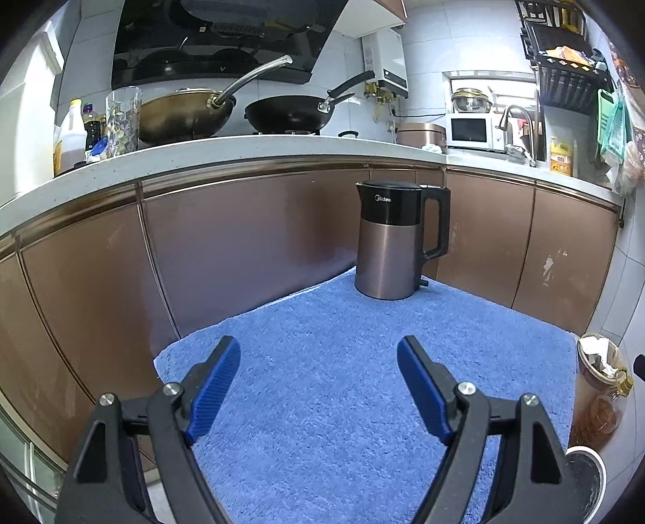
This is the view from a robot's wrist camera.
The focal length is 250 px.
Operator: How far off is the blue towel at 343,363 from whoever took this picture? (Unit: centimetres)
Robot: 34.2 cm
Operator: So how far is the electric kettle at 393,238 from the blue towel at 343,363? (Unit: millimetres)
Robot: 251 mm
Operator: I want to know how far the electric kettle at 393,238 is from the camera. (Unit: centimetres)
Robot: 45.6 cm
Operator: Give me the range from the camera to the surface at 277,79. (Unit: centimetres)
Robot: 84.9 cm
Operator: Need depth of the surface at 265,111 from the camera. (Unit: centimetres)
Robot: 62.9 cm
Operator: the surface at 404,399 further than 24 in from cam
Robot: no
